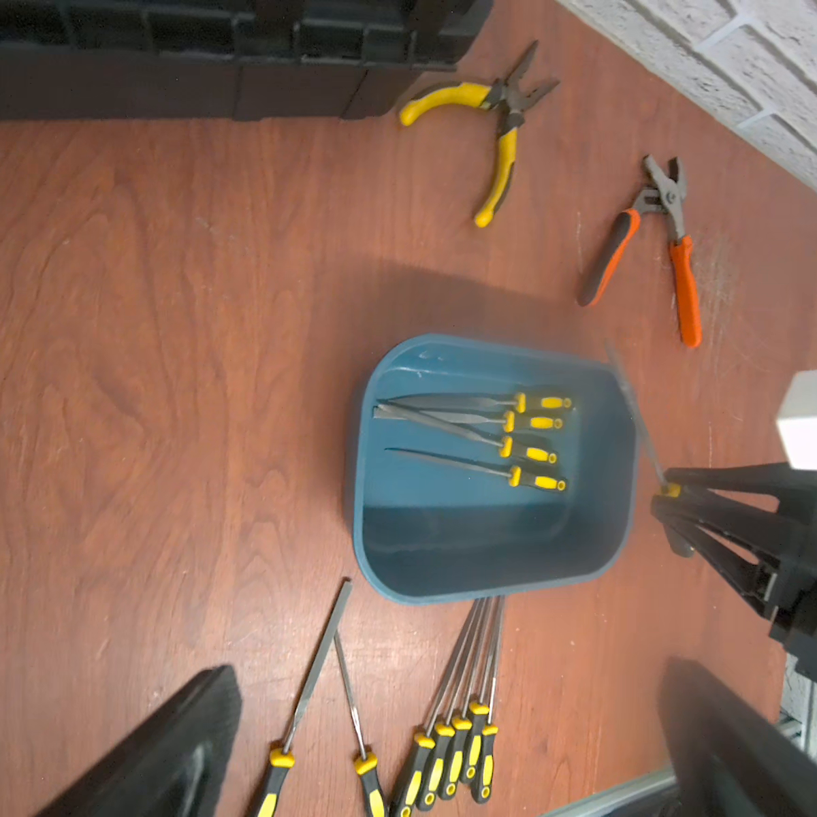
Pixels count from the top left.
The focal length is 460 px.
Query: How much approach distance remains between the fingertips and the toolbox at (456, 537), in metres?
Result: 0.238
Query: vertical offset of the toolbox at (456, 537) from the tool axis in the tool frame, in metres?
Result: down: 0.166
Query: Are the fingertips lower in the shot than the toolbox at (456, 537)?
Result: yes
